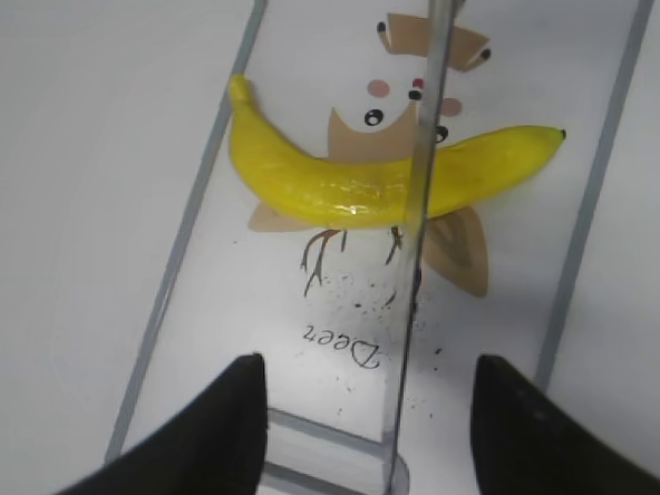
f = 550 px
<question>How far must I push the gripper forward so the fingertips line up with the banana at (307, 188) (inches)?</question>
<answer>Something like 7.1 inches.</answer>
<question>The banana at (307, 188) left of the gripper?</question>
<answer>yes</answer>
